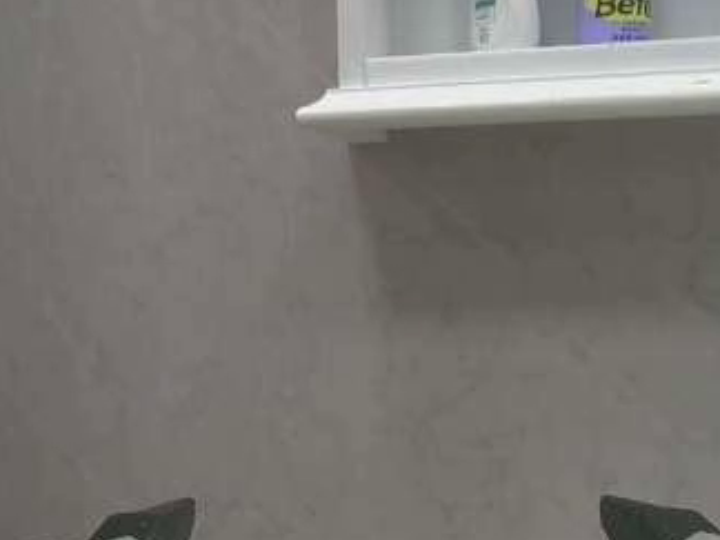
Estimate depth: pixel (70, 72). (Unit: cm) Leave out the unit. 68.3
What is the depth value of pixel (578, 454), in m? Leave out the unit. 0.609
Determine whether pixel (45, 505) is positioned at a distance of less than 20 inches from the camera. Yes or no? no
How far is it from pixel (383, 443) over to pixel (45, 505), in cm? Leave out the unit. 29.4
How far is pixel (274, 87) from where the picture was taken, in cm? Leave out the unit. 64.5
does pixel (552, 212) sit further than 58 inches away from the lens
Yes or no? no
